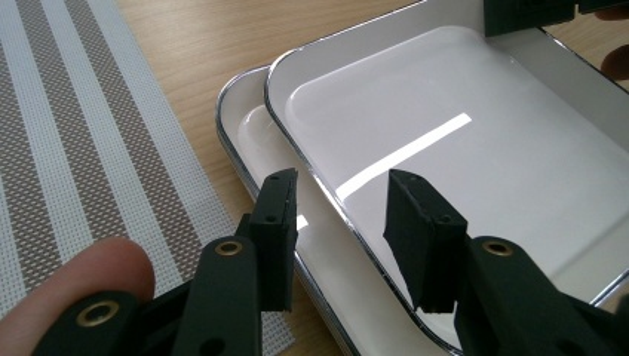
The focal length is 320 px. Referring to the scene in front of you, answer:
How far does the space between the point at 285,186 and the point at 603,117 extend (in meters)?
0.20

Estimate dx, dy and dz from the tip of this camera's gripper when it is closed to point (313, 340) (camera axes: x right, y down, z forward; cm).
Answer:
(-1.0, 5.2, 0.4)

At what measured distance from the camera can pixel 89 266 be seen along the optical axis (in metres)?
0.06

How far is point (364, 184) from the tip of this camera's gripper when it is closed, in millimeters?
40

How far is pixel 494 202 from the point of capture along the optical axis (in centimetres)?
15.8

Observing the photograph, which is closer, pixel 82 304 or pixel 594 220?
pixel 82 304

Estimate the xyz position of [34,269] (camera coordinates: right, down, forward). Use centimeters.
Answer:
(-9.8, 3.2, 11.2)

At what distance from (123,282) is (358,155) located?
0.390 feet

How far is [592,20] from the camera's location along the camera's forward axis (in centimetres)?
31.8

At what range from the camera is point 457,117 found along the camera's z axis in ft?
0.58

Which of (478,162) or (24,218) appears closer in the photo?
(24,218)

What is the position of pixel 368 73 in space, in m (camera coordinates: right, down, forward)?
(0.031, -0.060, 0.185)

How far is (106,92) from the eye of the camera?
15.8 cm

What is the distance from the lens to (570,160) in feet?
0.57

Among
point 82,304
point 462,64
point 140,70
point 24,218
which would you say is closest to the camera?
point 82,304

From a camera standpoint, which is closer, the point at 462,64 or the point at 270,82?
the point at 270,82

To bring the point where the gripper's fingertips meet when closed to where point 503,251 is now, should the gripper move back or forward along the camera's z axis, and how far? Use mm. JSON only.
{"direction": "back", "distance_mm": 48}

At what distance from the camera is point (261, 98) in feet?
0.53

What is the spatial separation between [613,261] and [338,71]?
162mm

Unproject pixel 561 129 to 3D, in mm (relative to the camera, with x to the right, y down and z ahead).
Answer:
(140, -28, 181)

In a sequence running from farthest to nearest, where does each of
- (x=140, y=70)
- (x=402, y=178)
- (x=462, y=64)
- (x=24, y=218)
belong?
(x=462, y=64), (x=140, y=70), (x=24, y=218), (x=402, y=178)

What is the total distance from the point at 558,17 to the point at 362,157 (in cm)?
12.8

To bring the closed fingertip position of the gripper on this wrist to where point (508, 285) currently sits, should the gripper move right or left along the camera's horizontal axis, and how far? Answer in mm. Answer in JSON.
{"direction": "right", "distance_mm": 24}

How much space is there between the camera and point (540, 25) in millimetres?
172

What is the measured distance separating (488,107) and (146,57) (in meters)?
0.20

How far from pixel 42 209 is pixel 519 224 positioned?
0.673ft

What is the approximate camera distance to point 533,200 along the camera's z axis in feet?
0.53
